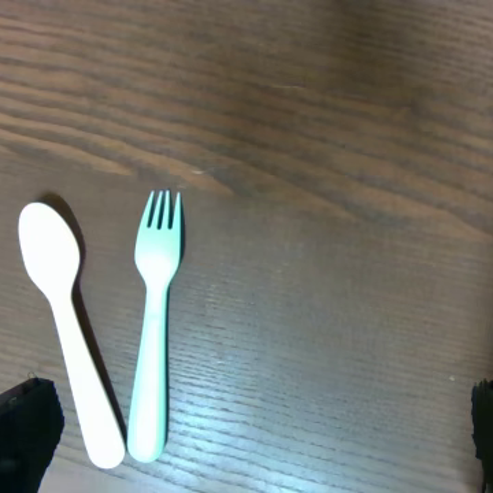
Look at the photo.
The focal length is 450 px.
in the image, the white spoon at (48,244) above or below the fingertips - Above
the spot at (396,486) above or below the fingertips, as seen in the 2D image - Below
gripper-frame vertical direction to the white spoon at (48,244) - Down
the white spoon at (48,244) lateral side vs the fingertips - Left
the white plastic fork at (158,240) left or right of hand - Left
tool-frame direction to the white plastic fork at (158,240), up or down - Down
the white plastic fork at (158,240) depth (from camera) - 25.6 cm
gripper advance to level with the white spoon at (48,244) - 16.2 cm
